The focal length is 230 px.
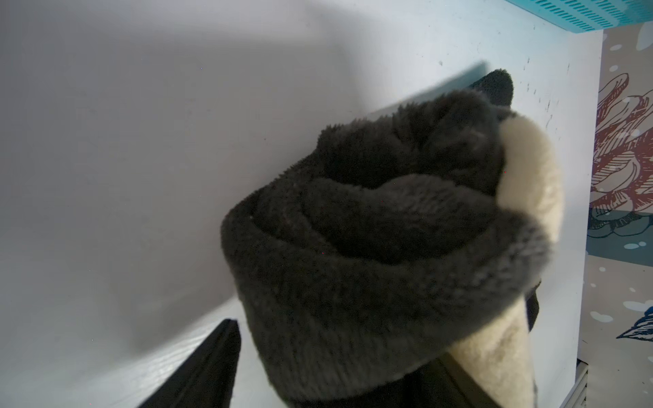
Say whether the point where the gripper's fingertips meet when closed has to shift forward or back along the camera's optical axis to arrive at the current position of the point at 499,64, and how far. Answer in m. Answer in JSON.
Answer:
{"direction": "forward", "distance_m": 0.112}

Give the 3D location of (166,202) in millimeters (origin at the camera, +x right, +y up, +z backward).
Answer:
(-64, -1, -93)

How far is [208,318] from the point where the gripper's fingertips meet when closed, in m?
0.055

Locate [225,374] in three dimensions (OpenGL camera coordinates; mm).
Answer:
(-35, -58, -82)

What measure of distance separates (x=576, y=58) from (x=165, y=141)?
48.5 centimetres

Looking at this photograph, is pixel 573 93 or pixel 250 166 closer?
pixel 250 166

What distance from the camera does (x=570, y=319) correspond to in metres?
0.393

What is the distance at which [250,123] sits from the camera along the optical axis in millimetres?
106

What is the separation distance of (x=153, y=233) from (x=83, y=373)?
5.5 centimetres

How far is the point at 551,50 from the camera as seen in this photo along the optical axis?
26.4cm

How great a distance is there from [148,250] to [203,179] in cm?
3.4

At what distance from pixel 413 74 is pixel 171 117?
14.5 cm

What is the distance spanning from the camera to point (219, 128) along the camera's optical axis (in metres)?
0.099

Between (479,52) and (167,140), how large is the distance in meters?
0.236

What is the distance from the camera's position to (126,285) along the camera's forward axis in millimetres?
90

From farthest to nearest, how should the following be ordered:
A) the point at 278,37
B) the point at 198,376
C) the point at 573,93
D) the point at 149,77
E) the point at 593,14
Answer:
1. the point at 573,93
2. the point at 593,14
3. the point at 278,37
4. the point at 149,77
5. the point at 198,376

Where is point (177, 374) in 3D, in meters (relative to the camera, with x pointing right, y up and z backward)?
(-0.041, -0.046, -0.064)

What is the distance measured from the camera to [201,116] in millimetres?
96

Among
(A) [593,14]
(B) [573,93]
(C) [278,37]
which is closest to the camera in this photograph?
(C) [278,37]

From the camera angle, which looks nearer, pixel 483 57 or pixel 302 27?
pixel 302 27

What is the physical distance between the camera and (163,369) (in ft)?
0.326

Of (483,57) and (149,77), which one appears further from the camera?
(483,57)

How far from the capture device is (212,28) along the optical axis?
0.311 ft

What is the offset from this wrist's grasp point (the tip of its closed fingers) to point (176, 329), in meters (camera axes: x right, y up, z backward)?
(-0.065, -0.003, -0.005)

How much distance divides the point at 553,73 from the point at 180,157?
1.299ft

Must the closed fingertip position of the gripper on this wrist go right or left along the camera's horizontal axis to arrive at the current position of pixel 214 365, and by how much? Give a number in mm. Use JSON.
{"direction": "left", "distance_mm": 35}

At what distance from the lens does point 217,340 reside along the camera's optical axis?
78mm
